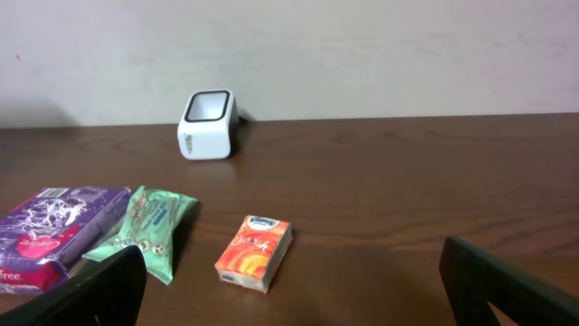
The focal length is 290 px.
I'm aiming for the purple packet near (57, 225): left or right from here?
Left.
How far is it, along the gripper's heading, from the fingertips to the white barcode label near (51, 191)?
Around 233mm.
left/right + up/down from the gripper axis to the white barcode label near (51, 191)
Left 289mm / down 109mm.
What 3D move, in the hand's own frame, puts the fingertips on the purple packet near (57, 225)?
Left 236mm / down 111mm / forward 170mm.
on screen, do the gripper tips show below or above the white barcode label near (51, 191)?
Below.
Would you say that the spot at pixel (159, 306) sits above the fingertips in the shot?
No.
